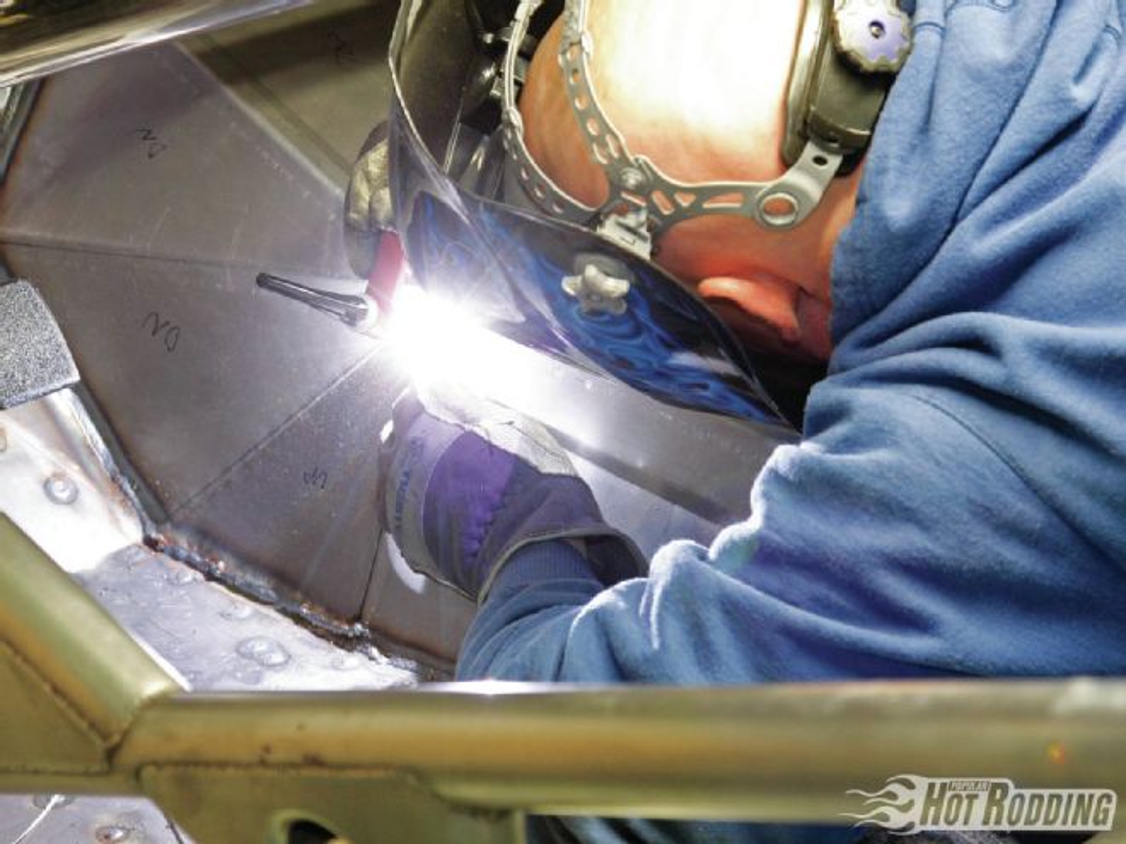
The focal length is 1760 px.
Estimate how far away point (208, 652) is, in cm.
115.7
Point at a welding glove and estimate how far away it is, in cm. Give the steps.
Pixel: (485, 493)
Edge pixels: (383, 445), (642, 565)
Span in the image = sqrt((642 - 383)**2 + (565 - 445)**2) = 285 px
True span ~ 18.0 cm
Distance = focal length * true span / span in the image = 1760 * 18.0 / 285 = 111.2 cm
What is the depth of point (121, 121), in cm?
122.6
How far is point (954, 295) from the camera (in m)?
0.747
